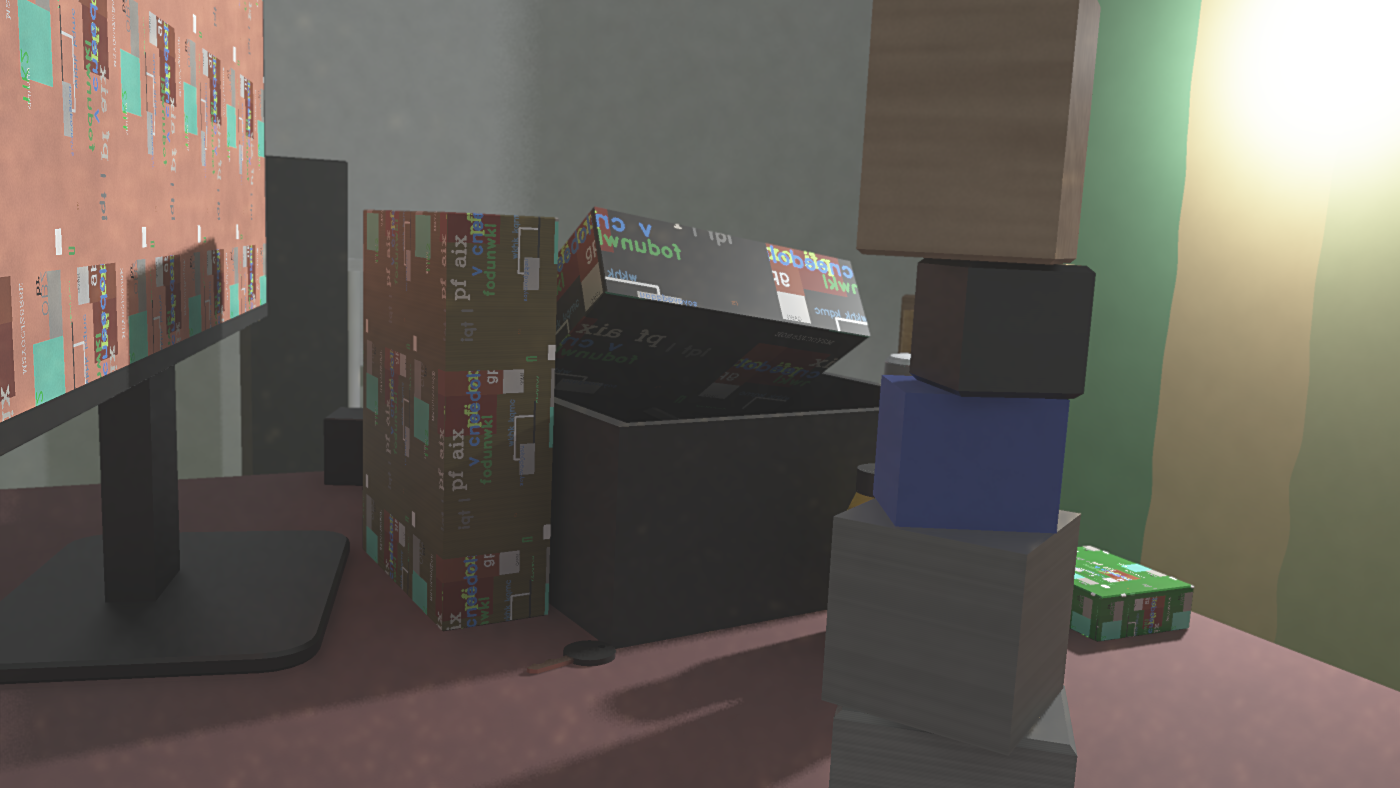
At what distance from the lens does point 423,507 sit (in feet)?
1.995

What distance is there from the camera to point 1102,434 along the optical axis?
110.8 centimetres

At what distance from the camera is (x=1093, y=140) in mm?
1108

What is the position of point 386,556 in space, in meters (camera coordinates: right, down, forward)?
(-0.195, 0.101, 0.677)

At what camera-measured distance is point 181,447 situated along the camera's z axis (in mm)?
2971

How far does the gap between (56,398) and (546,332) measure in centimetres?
24.7

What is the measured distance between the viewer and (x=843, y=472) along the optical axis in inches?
25.31

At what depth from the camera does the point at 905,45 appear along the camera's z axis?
0.695 ft

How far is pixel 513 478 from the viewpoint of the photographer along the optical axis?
0.596m

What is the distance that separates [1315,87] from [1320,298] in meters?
0.175

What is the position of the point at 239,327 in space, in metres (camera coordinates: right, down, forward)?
(-0.322, -0.047, 0.760)

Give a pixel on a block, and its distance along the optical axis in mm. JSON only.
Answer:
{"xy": [968, 459], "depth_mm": 222}

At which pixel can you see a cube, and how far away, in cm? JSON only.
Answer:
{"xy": [1002, 328], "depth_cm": 21.5}

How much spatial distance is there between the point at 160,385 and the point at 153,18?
190 millimetres

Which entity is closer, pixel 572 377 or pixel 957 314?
pixel 957 314

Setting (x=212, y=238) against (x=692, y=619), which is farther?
(x=212, y=238)

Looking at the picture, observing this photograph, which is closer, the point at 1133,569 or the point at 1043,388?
the point at 1043,388

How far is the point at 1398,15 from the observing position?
838mm

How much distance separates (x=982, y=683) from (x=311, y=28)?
309.2 centimetres
